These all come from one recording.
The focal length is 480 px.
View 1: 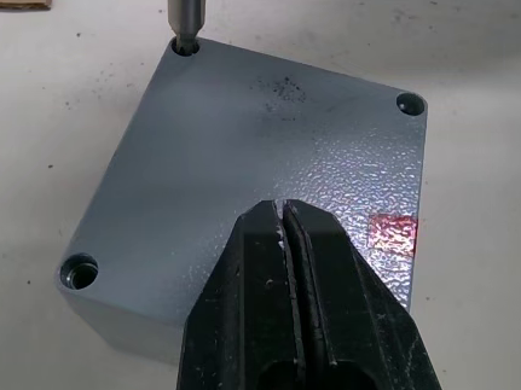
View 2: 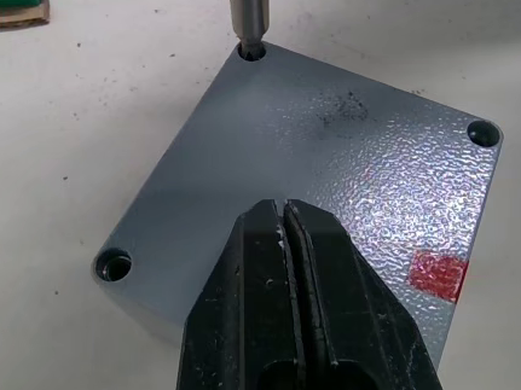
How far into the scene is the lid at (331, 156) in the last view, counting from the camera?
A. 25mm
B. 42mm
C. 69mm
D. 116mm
D.

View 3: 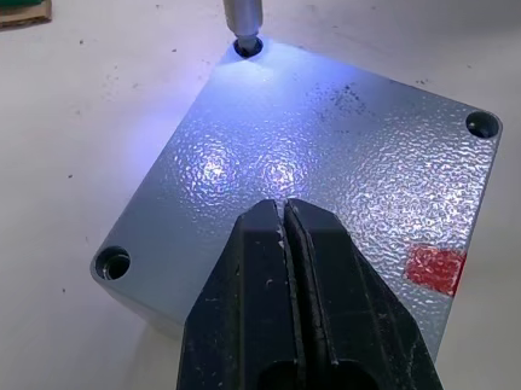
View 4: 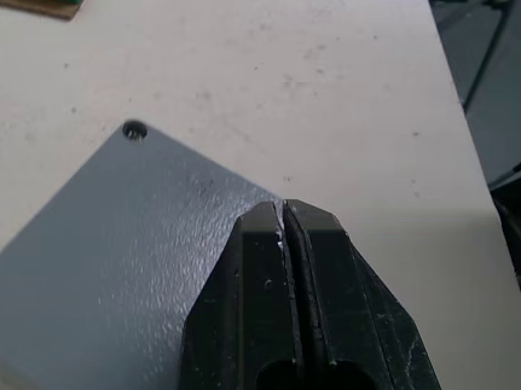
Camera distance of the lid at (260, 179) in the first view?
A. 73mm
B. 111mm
B.

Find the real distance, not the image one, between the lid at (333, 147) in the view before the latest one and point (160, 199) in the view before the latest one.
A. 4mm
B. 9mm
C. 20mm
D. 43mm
D.

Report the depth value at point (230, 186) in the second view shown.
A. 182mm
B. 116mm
B.

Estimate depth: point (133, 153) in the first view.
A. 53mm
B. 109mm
B.

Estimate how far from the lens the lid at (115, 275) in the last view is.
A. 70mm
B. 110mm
B.

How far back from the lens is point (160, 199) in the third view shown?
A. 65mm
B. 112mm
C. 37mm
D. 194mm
B.

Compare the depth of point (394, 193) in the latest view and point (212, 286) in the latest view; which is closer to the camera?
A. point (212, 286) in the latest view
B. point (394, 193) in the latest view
A.

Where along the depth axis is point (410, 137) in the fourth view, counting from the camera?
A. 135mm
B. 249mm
B.

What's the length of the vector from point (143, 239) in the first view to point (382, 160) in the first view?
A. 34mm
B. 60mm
B.

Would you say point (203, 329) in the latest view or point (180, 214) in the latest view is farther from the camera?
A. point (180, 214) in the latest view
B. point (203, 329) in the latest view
A.

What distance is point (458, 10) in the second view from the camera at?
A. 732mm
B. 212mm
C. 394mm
B.

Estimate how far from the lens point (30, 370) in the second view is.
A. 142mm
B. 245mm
A.

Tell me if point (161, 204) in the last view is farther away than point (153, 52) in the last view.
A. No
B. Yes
A.

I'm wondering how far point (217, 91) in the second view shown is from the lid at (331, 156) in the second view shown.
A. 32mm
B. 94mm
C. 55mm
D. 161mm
C.

